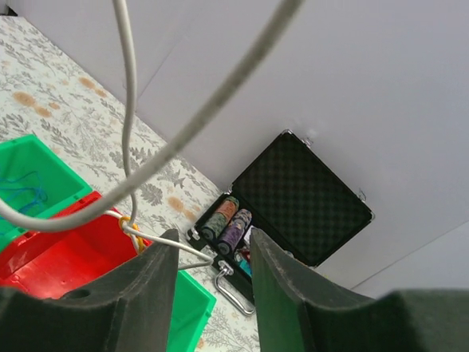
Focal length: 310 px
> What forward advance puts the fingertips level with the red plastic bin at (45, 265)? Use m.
0.113 m
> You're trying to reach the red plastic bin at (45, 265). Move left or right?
Left
